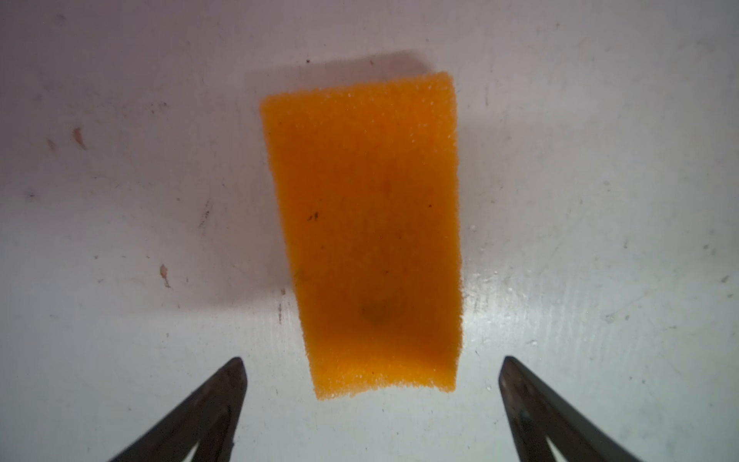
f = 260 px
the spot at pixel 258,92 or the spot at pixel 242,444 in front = The spot at pixel 258,92.
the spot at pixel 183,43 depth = 10.2 cm.
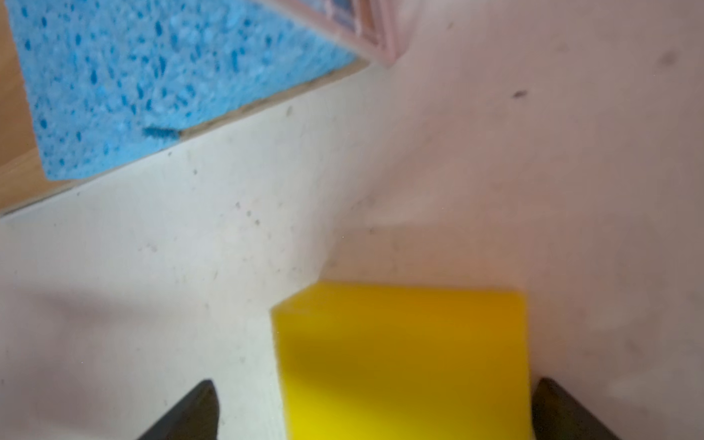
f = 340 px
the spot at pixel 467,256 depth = 9.9 cm.
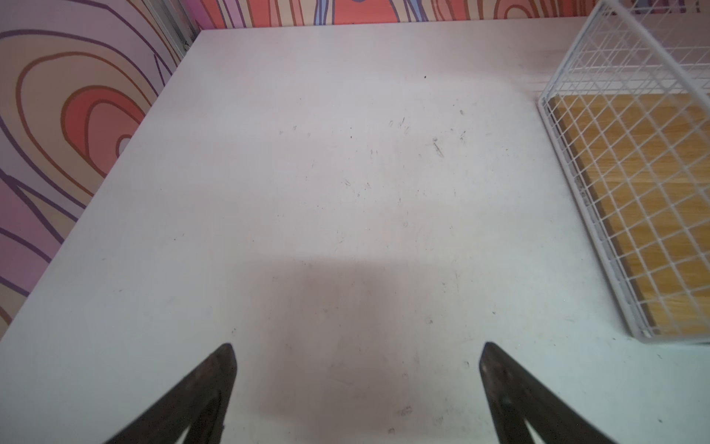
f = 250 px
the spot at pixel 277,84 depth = 28.6 cm.
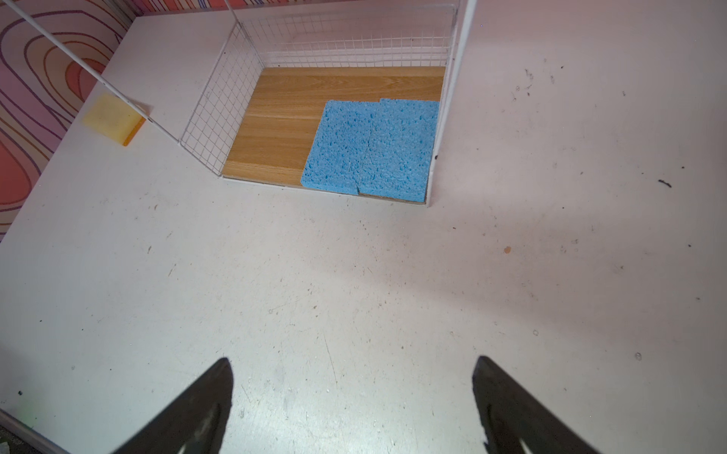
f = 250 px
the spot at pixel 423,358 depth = 25.4 cm.
